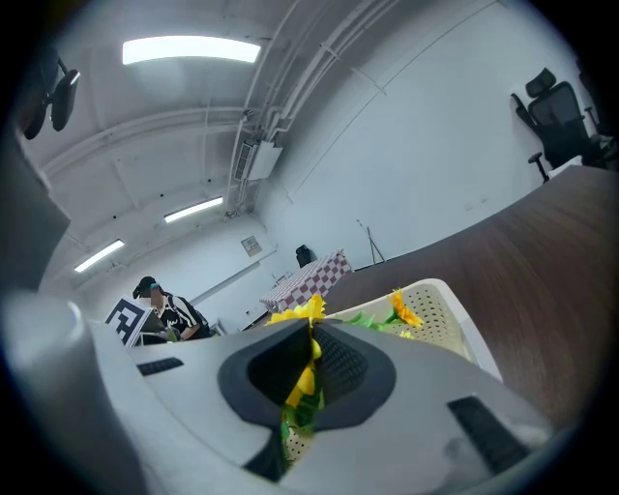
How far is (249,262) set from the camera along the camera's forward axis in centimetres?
395.6

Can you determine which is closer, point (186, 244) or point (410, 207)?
point (410, 207)

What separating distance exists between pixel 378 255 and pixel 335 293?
1869mm

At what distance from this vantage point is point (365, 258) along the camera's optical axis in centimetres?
250.7

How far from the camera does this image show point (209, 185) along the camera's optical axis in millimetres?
2722

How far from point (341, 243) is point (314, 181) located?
1.25 m

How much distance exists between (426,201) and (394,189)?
435mm

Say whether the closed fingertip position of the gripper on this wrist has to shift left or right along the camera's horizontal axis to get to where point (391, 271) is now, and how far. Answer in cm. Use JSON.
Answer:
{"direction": "right", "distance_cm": 31.6}

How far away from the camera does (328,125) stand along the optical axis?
183.7 centimetres

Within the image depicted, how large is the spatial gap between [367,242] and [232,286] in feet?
11.37

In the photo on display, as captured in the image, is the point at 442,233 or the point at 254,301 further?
the point at 254,301

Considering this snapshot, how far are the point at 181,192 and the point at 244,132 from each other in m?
1.77

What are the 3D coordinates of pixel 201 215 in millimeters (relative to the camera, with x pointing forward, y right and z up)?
(3219, -2822, 752)

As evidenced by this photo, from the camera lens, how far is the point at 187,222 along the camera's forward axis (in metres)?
3.03

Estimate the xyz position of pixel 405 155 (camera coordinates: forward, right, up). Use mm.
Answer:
(1414, 1142, 1074)

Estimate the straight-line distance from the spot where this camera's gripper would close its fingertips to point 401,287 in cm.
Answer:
40.0

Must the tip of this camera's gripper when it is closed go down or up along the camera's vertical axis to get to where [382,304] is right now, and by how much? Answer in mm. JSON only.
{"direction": "down", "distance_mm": 32}

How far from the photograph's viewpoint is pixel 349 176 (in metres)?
2.04

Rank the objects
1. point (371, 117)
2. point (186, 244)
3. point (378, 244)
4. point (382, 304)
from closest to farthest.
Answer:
point (382, 304), point (371, 117), point (378, 244), point (186, 244)

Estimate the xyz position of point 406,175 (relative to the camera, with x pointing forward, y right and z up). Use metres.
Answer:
(1.520, 1.187, 0.853)

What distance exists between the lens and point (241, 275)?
3.76 m

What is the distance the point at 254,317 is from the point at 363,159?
428.7 cm

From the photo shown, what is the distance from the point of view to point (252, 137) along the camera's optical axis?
6.949 ft

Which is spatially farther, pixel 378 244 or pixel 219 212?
pixel 219 212

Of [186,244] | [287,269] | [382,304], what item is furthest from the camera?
[287,269]

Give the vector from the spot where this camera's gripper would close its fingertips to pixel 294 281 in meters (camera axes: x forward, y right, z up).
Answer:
(1.508, -0.179, -0.374)

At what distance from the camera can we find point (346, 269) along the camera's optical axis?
5.475ft
